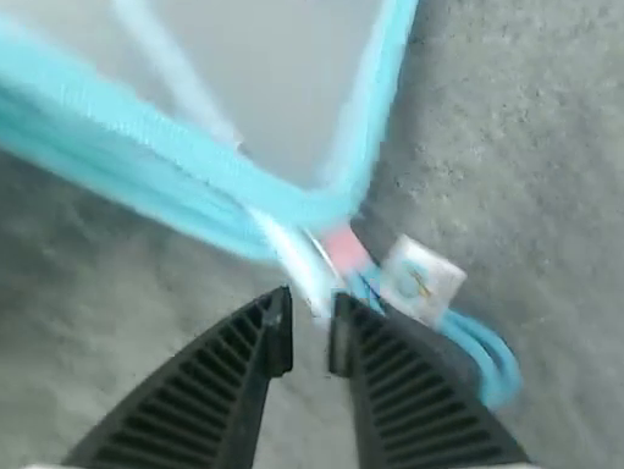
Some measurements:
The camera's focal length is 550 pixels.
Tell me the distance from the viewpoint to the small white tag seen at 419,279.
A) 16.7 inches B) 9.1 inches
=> B) 9.1 inches
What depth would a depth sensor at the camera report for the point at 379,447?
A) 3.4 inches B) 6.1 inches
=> A) 3.4 inches
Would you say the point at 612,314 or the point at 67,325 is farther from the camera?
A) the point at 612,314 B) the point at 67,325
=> A) the point at 612,314
